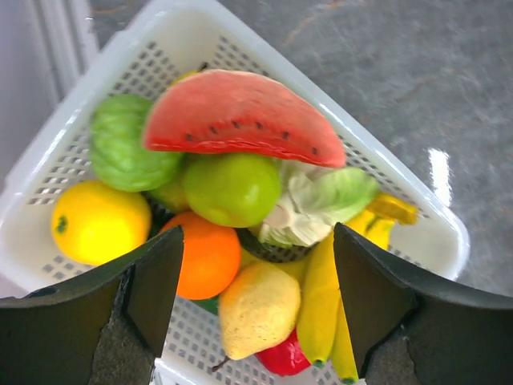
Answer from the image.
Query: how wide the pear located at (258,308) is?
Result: 8.7 centimeters
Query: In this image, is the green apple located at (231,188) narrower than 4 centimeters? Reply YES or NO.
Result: NO
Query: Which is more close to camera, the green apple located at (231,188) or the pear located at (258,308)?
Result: The green apple
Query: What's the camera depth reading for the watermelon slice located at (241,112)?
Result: 21.9 centimeters
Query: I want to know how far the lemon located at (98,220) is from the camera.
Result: 24.8 centimeters
